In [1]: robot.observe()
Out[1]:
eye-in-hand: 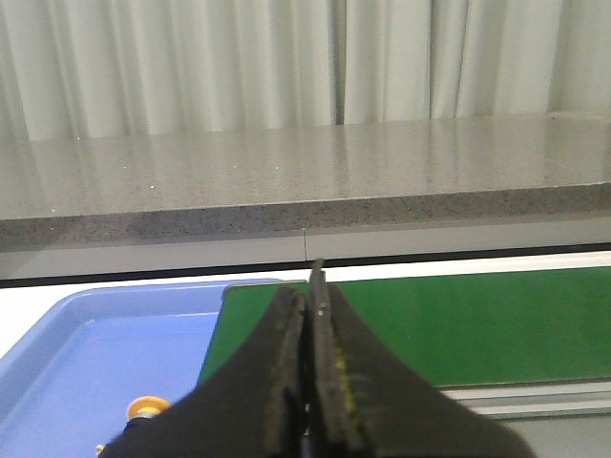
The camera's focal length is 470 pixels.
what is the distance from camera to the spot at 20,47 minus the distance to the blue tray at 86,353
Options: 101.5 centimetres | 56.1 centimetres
56.1 centimetres
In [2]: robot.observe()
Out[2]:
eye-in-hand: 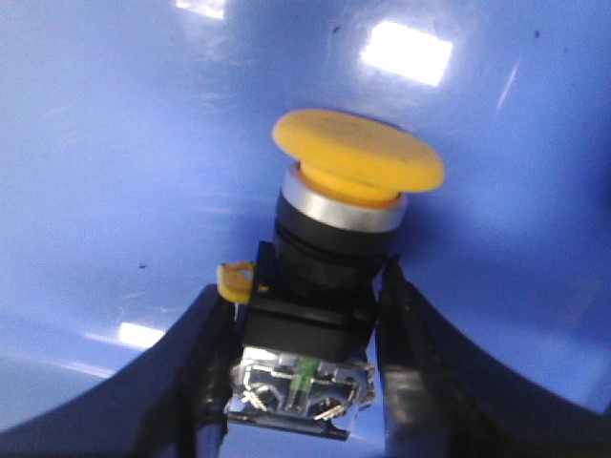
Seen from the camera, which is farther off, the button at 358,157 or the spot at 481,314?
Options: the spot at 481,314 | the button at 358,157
the spot at 481,314
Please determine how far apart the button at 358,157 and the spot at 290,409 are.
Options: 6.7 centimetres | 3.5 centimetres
6.7 centimetres
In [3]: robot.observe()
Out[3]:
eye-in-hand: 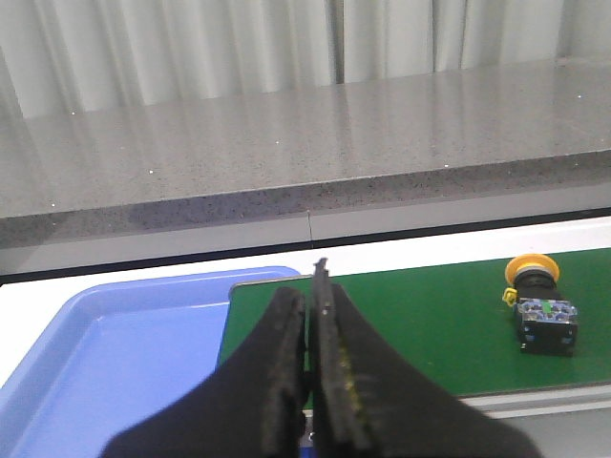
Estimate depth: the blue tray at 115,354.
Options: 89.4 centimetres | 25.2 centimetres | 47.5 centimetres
47.5 centimetres
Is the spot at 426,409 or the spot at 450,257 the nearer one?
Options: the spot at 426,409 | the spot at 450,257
the spot at 426,409
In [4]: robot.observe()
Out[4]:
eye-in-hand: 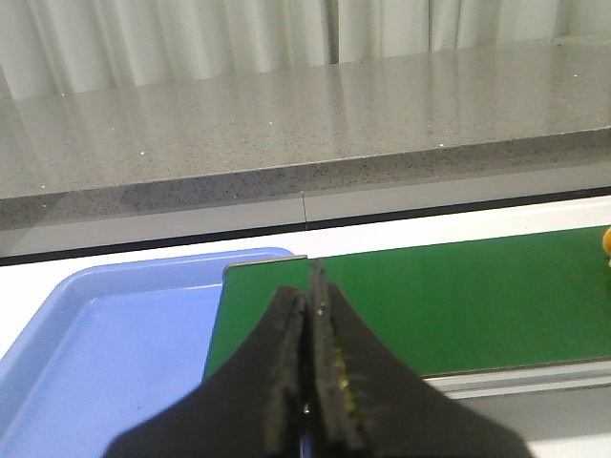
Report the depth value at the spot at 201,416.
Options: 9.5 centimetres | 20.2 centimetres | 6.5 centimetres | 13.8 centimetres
6.5 centimetres
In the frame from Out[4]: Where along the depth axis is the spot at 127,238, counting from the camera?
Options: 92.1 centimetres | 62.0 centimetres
62.0 centimetres
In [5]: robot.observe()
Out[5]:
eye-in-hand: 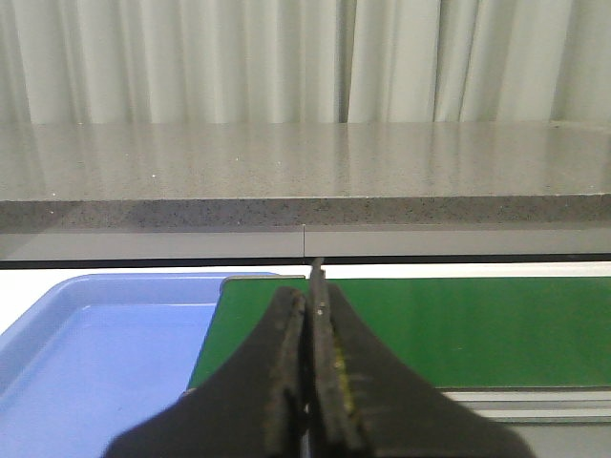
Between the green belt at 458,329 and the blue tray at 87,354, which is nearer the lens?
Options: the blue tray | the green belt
the green belt
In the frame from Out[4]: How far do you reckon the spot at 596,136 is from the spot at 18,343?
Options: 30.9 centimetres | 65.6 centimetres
65.6 centimetres
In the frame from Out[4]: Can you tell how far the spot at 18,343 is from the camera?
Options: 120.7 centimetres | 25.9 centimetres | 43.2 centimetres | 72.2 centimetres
43.2 centimetres
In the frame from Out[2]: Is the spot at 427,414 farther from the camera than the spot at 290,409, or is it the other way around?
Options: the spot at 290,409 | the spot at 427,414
the spot at 290,409
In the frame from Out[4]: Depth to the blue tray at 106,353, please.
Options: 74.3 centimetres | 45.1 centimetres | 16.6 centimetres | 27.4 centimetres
45.1 centimetres
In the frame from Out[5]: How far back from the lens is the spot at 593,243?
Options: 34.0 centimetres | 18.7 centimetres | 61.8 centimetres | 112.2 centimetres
61.8 centimetres
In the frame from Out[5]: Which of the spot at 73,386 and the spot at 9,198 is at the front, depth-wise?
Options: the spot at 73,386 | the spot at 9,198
the spot at 73,386
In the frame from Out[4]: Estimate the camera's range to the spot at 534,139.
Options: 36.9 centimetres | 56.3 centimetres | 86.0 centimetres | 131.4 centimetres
56.3 centimetres
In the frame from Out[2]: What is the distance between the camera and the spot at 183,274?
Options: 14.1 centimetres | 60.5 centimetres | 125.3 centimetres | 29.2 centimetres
14.1 centimetres
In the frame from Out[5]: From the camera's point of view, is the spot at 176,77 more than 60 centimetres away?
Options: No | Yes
Yes
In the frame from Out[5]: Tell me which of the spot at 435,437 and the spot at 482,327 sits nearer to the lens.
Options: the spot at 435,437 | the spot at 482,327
the spot at 435,437
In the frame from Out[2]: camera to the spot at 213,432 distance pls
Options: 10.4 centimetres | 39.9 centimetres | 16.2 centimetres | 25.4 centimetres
10.4 centimetres
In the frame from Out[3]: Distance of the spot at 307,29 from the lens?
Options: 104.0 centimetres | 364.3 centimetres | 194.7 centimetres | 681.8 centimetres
104.0 centimetres
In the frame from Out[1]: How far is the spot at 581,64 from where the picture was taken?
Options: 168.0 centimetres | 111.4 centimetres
111.4 centimetres
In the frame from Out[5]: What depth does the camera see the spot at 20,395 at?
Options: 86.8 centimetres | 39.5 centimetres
39.5 centimetres
